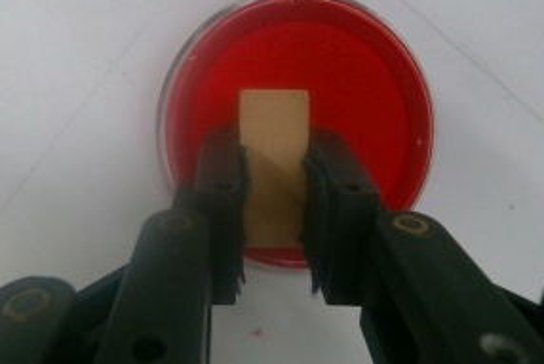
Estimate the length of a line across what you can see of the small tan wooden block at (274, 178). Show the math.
True span ≈ 3.5 cm
Edge pixels: (274, 90), (274, 246)
Span in pixels = 246 - 90 = 156 px
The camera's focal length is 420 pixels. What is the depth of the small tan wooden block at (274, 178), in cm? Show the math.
Distance = focal length × true span / span in pixels = 420 × 3.5 / 156 = 9.4 cm
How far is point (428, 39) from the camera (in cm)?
13.5
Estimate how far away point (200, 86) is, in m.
0.114
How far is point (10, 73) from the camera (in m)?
0.120
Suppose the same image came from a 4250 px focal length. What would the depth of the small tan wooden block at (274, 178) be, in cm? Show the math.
Distance = focal length × true span / span in pixels = 4250 × 3.5 / 156 = 95.4 cm
